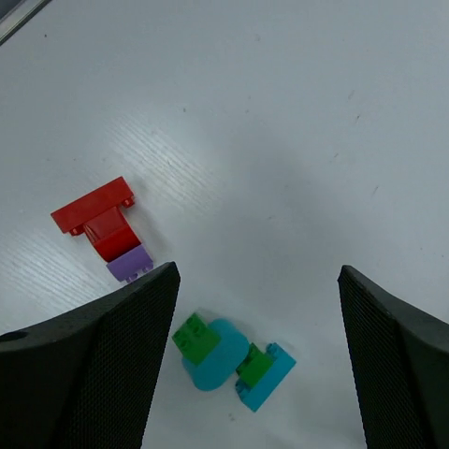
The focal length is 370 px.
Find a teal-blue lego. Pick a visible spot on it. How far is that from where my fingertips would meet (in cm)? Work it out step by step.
Where the fingertips would meet: pixel (257, 270), depth ≈ 14.9 cm
Teal-blue lego: pixel (253, 397), depth ≈ 35.6 cm
Ahead = object depth - fingertip depth = 35.6 - 14.9 = 20.7 cm
Right of the fingertips ≈ -1.2 cm
Down from the fingertips ≈ 14.9 cm
Straight-line distance = √(ahead² + right² + down²) = √(20.7² + (-1.2)² + 14.9²) = 25.5 cm
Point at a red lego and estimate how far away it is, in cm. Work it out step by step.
Location: (95, 215)
Opposite edges: (86, 195), (120, 255)
Apparent size = √((120 - 86)² + (255 - 195)²) = 69 px
Actual size ≈ 5.9 cm
Depth = focal length · actual size / apparent size = 370 · 5.9 / 69 = 31.6 cm
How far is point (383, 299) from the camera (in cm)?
10.5
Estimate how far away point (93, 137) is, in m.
0.347
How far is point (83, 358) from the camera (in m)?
0.078
